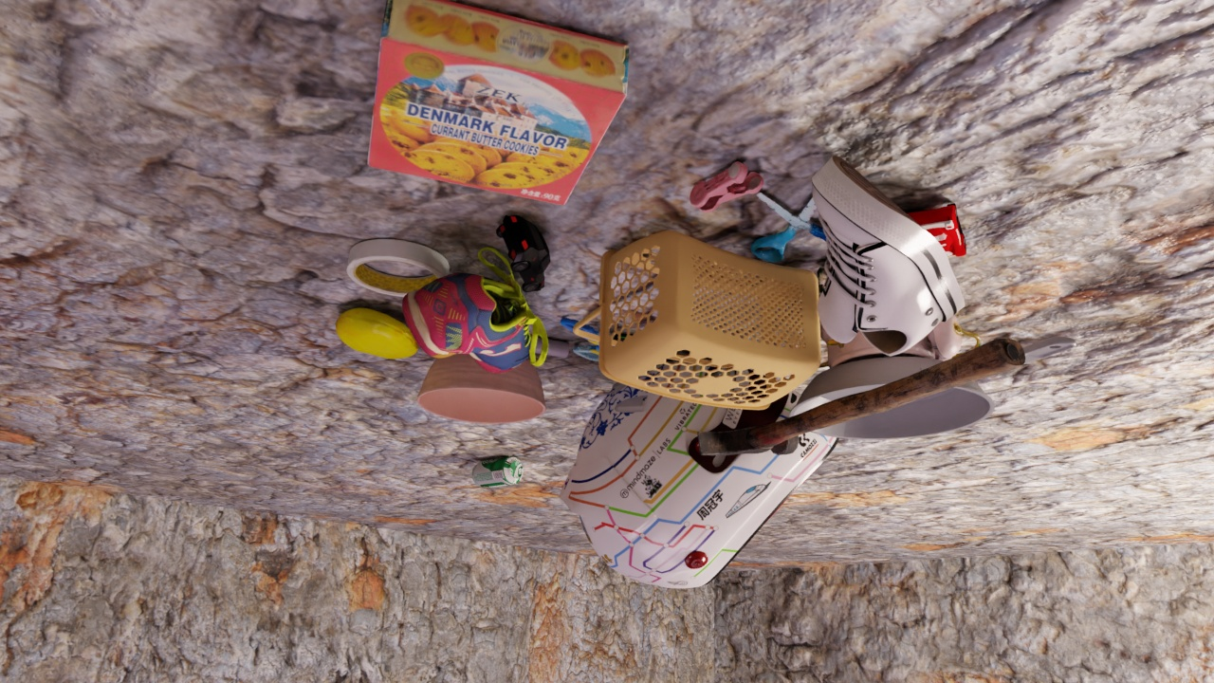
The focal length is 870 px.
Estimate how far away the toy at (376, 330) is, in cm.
96.1
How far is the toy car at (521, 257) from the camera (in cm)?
75.9
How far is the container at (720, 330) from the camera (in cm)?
78.9
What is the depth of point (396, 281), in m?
0.817
